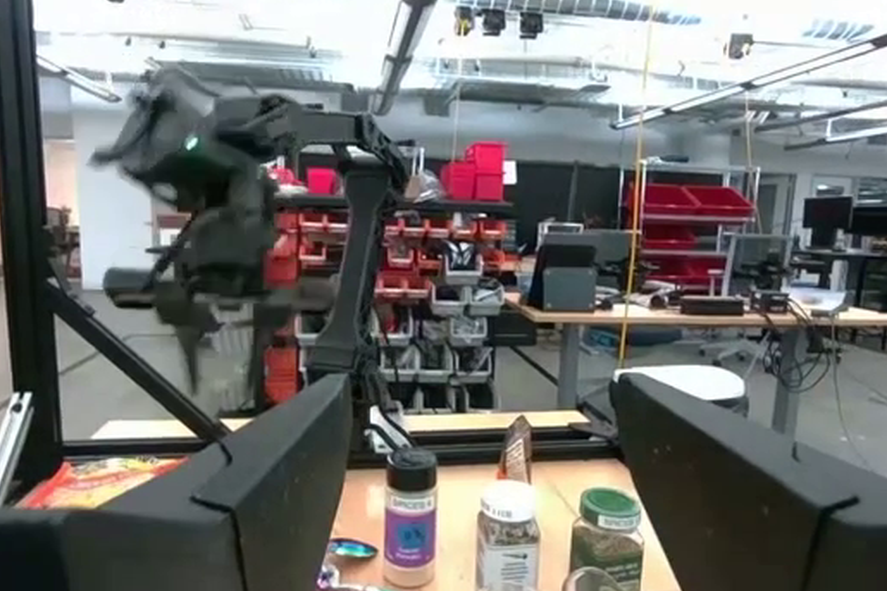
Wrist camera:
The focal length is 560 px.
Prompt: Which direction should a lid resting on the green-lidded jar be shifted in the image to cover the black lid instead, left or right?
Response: left

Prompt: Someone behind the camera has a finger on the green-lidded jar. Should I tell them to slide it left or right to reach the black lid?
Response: left

